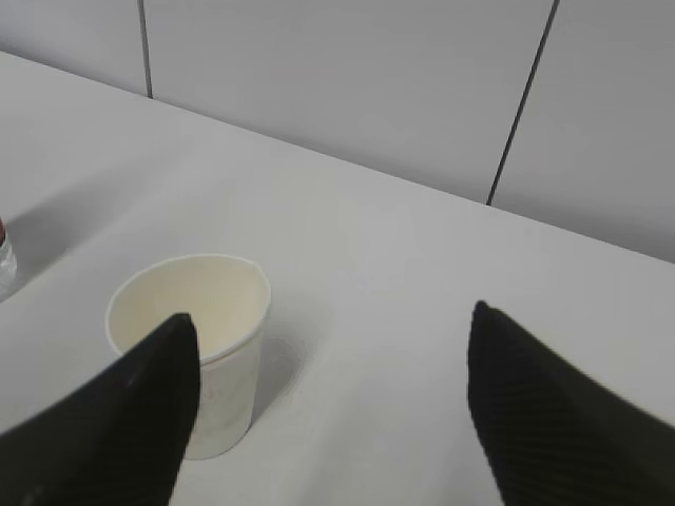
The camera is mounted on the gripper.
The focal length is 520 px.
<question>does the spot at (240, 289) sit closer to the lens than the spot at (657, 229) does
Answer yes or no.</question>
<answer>Yes.</answer>
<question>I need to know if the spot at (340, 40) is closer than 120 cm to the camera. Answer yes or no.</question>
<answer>Yes.</answer>
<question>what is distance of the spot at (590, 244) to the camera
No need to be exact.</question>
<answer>I'd estimate 47 cm.</answer>
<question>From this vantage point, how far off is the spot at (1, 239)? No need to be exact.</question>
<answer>That's 34 cm.</answer>
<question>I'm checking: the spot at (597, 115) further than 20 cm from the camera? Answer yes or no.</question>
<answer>Yes.</answer>
